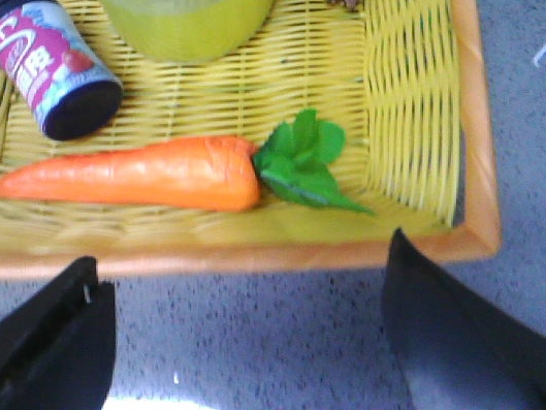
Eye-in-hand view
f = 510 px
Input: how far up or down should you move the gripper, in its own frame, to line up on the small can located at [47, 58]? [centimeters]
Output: 2.3 centimeters up.
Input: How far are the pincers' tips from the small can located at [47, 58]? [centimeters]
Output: 19.2 centimeters.
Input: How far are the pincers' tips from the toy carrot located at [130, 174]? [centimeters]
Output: 14.8 centimeters.
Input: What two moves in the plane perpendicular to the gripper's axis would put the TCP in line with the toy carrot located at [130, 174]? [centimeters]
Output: 5.6 centimeters to the left; 2.9 centimeters down.
